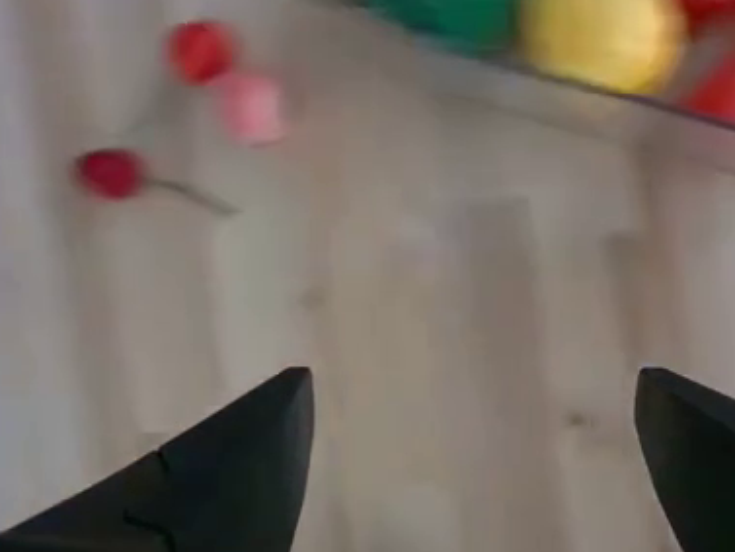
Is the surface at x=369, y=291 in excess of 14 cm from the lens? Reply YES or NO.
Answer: YES
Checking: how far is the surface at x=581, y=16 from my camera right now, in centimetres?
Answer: 20.0 cm
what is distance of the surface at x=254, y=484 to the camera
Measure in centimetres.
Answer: 7.8 cm
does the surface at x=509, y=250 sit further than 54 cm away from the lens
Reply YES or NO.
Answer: NO
